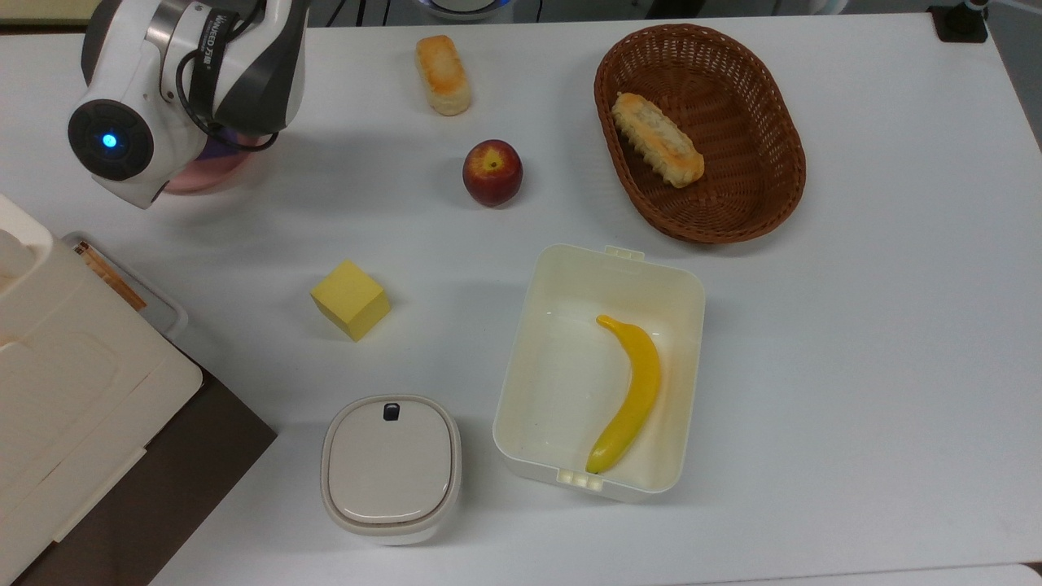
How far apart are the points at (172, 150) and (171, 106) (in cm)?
5.4
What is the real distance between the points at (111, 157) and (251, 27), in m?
0.170
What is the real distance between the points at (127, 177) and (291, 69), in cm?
17.2
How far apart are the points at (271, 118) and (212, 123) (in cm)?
21.2
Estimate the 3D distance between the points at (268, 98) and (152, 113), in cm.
9.7
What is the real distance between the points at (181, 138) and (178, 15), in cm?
10.9
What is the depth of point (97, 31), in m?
0.627
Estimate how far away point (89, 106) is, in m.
0.604
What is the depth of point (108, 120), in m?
0.607
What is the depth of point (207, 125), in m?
0.825
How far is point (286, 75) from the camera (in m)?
0.663
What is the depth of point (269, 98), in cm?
65.8
